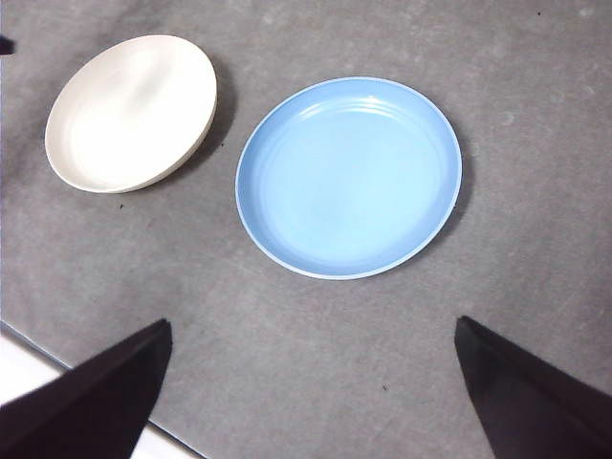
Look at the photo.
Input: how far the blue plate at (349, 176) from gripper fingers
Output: 11.4 inches
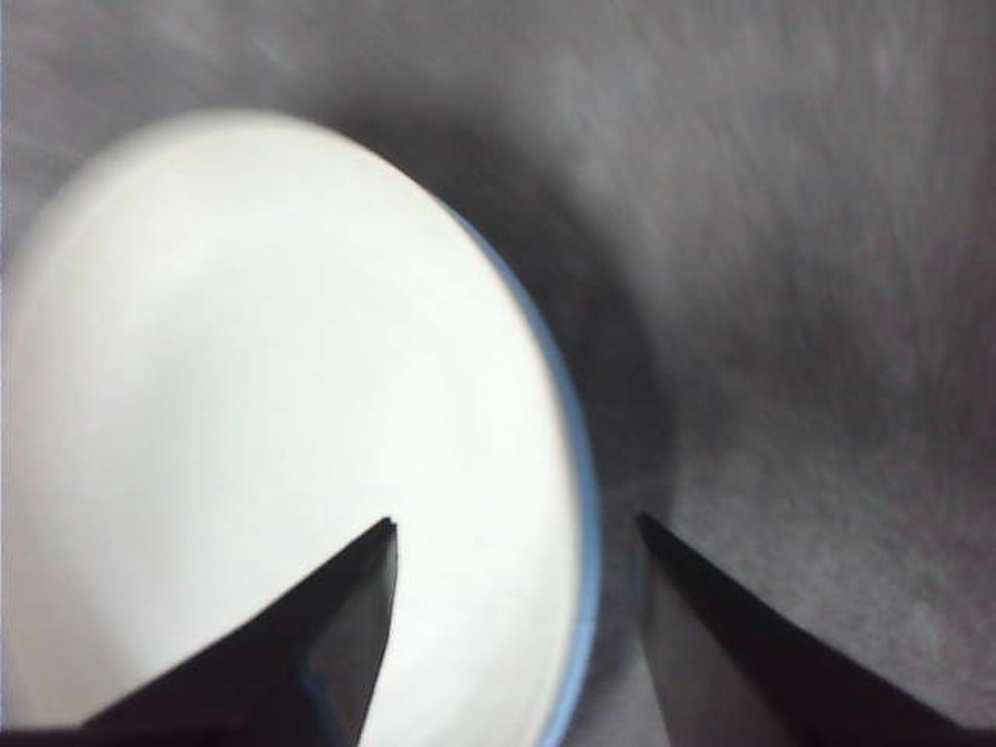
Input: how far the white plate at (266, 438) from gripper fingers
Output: 4.7 inches
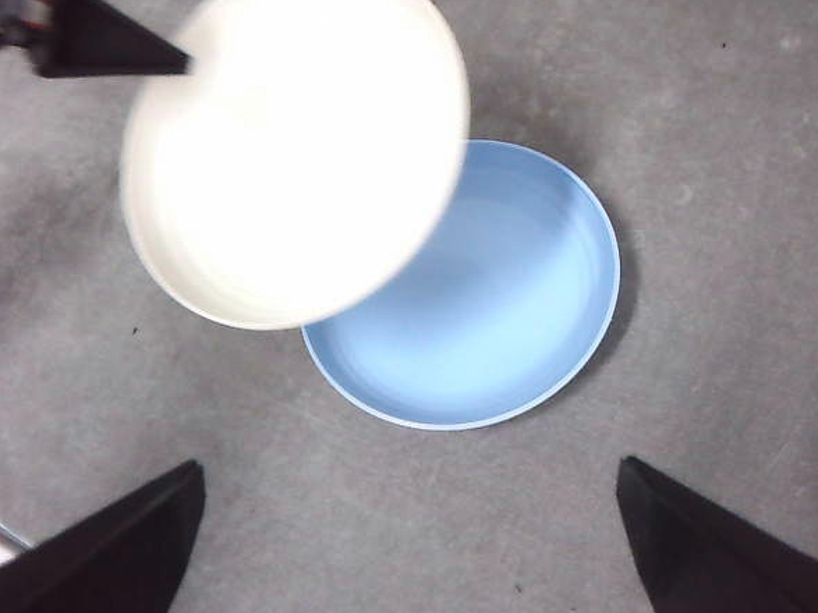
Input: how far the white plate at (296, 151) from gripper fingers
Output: 10.1 inches
